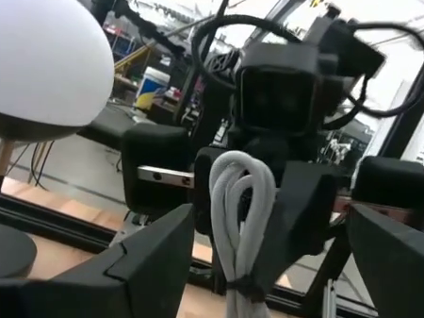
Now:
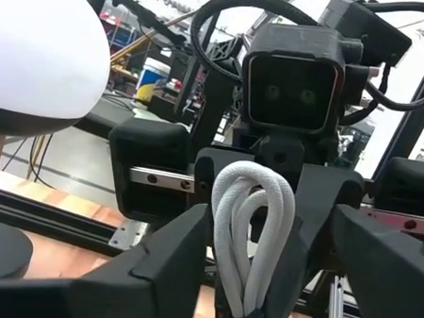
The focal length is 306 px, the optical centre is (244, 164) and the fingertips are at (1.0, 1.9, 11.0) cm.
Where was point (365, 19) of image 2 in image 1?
[343, 37]
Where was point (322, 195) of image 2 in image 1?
[303, 186]
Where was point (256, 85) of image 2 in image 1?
[247, 94]
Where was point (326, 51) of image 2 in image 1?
[306, 65]
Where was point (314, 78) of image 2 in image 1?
[295, 88]
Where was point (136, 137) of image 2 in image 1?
[142, 138]
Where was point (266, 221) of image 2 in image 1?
[252, 200]
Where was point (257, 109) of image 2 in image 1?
[248, 115]
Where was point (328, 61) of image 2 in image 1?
[307, 74]
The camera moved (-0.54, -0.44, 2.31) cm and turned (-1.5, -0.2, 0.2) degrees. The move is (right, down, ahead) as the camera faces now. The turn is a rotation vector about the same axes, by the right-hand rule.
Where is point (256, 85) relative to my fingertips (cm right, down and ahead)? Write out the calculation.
In image 1: (247, 94)
Lens distortion: small
Without the rotation = (247, 94) rotated by (1.5, 0.2, -0.2) degrees = (248, 86)
Shift in x = 248 - 256 = -8 px, too small to triangulate
Depth ≈ 16.0 cm
Right of the camera = (x - centre x) × depth / focal length = (256 - 244) × 16.0 / 306 = 0.6 cm
Down from the camera = (y - centre y) × depth / focal length = (85 - 164) × 16.0 / 306 = -4.1 cm
Offset = (right, down, depth) - fingertips = (0.6, -4.1, 16.0) - (1.0, 1.9, 11.0) = (-0.4, -6.0, 5.0) cm
Is that point where the fingertips would close? no
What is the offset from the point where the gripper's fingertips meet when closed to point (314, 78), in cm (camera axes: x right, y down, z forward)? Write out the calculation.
In image 1: (295, 88)
Lens distortion: small
Without the rotation = (295, 88) rotated by (1.5, 0.2, -0.2) degrees = (296, 79)
Shift in x = 296 - 314 = -18 px
Pixels from centre = 296 - 244 = 52 px
Depth = (focal length × move right - pixels from centre × move ahead) / shift = (306 × (-0.54) - 52 × 2.31) / (-18) = (-165.24 - 120.12) / (-18) = -285.36 / (-18) = 15.9 cm
Right of the camera = (x - centre x) × depth / focal length = (314 - 244) × 15.9 / 306 = 3.6 cm
Down from the camera = (y - centre y) × depth / focal length = (78 - 164) × 15.9 / 306 = -4.5 cm
Offset = (right, down, depth) - fingertips = (3.6, -4.5, 15.9) - (1.0, 1.9, 11.0) = (2.6, -6.4, 4.9) cm
Is that point where the fingertips would close? no
